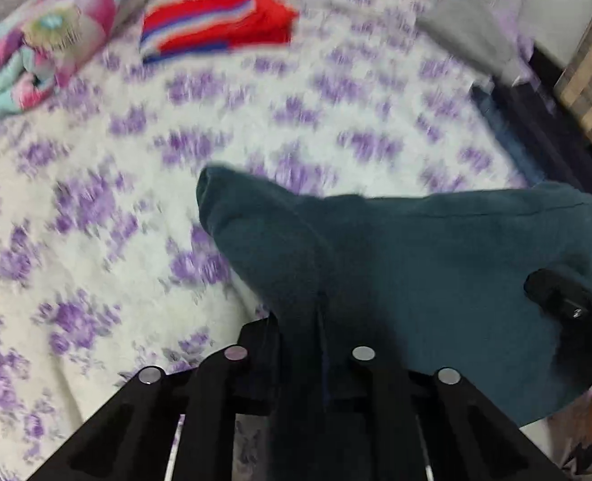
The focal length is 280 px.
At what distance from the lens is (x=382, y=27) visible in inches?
15.73

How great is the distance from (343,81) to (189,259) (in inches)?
10.40

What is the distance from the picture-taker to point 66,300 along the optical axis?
0.440 ft

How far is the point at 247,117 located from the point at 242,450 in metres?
0.25

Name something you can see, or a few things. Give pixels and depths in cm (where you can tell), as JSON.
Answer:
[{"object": "bedspread", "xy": [120, 207], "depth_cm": 17.2}, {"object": "teal pants", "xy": [413, 261]}, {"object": "red garment", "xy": [219, 27], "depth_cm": 29.8}]

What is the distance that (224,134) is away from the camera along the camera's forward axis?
218 mm

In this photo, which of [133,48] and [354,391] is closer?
[354,391]

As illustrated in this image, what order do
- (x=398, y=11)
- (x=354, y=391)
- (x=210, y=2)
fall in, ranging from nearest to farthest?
(x=354, y=391) < (x=210, y=2) < (x=398, y=11)

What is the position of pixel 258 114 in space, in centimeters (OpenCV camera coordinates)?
(-3.5, -11.5, 23.4)

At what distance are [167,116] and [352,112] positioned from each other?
0.18 metres

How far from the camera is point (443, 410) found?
5.6 cm

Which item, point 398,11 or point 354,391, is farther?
point 398,11

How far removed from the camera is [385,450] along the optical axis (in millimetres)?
45

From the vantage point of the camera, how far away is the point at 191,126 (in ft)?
0.71

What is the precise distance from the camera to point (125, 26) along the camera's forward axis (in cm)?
31.1

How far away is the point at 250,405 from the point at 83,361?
132 mm

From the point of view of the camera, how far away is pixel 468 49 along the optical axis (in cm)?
39.9

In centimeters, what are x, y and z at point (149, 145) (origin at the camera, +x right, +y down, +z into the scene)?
(-12.4, -7.9, 20.1)
